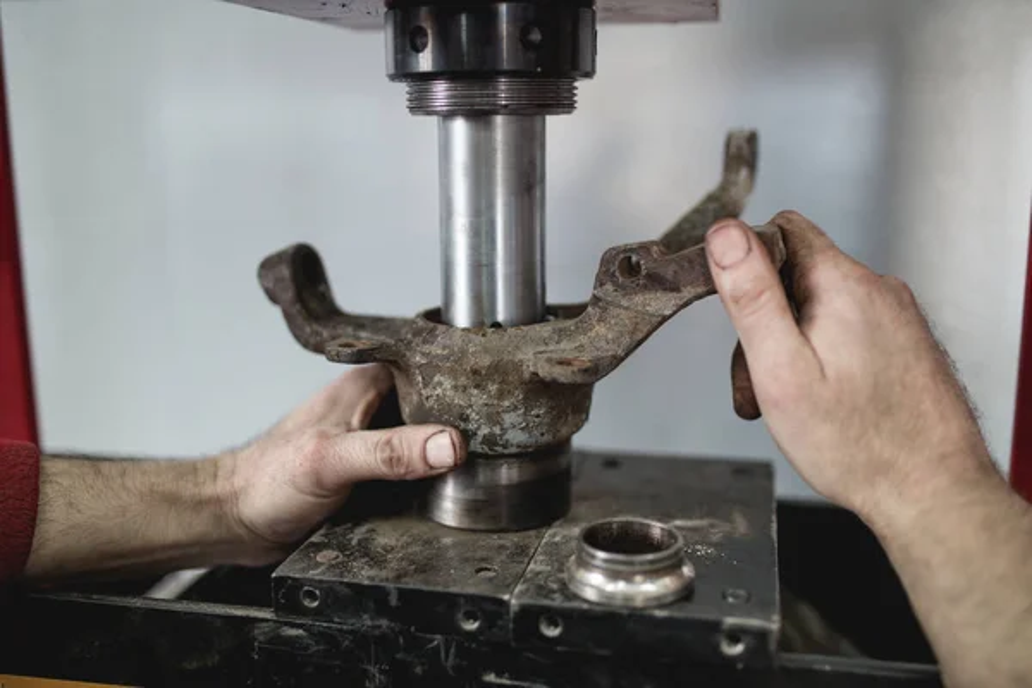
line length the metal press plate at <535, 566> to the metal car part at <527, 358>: 11.7 centimetres
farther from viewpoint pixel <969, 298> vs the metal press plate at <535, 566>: pixel <969, 298>
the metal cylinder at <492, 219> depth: 92.8 centimetres
